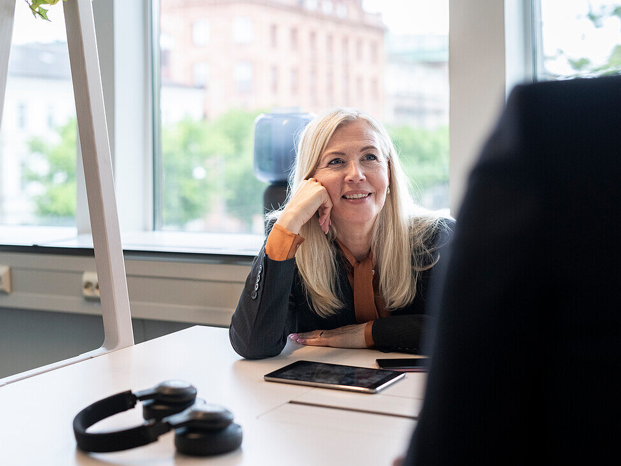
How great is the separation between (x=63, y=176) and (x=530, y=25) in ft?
6.70

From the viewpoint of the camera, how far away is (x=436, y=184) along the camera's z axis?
231cm

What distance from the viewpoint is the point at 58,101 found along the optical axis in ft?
9.73

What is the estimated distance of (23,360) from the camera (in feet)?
8.95

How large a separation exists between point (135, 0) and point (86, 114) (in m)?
1.55

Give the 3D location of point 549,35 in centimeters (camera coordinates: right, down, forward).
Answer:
(77, -64, 209)

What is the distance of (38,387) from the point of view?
3.83ft

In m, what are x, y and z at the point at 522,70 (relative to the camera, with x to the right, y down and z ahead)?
(0.68, -0.52, 2.08)

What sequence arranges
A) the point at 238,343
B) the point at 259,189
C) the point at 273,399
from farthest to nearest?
the point at 259,189
the point at 238,343
the point at 273,399

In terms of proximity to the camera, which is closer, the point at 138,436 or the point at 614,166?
the point at 614,166

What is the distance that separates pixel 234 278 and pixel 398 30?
107cm

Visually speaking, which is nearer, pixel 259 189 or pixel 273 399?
pixel 273 399

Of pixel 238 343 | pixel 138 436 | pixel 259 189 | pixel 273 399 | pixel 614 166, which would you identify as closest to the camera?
pixel 614 166

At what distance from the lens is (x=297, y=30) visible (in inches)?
101

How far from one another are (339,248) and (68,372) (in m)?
0.77

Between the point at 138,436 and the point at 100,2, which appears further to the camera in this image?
the point at 100,2

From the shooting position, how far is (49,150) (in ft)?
9.65

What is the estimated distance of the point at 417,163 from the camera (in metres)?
2.33

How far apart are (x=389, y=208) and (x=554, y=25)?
2.89 ft

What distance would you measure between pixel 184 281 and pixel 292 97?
857mm

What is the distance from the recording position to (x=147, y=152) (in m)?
2.83

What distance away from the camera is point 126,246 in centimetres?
241

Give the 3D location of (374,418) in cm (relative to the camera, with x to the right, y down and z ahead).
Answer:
(10, 28, 97)
